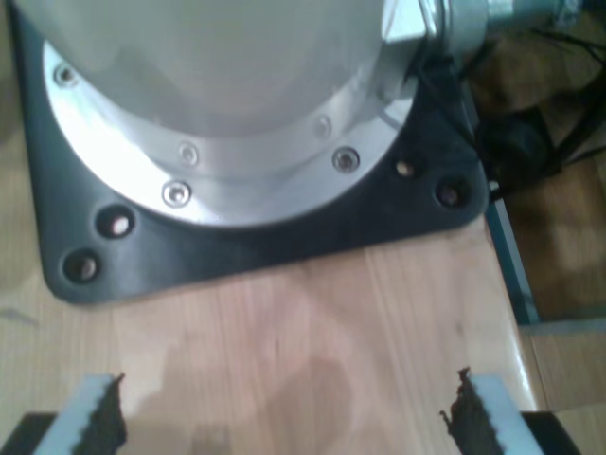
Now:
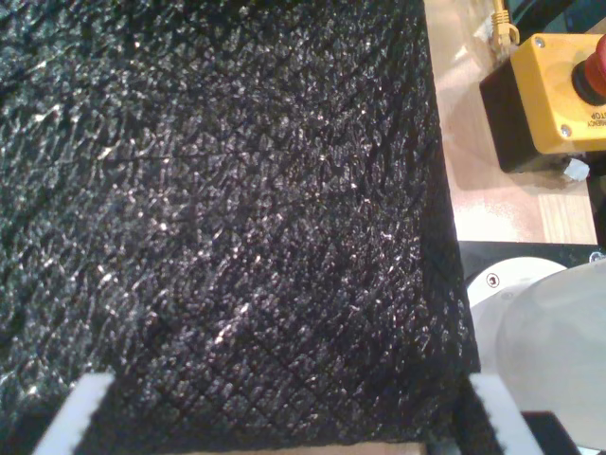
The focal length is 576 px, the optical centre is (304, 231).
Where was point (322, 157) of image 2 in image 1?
out of view
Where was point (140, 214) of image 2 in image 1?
out of view
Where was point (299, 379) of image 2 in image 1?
out of view
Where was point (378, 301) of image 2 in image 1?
out of view
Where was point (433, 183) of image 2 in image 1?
out of view
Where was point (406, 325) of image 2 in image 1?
out of view
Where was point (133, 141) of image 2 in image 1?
out of view
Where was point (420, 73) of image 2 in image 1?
out of view
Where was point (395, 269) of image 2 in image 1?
out of view
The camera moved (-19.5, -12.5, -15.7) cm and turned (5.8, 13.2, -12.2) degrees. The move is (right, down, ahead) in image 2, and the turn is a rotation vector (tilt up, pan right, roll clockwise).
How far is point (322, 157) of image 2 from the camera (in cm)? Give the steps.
Same point in image 1: out of view, so can't triangulate
Depth ~ 24.8 cm
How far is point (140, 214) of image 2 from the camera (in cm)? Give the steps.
Same point in image 1: out of view, so can't triangulate
Depth ~ 21.5 cm
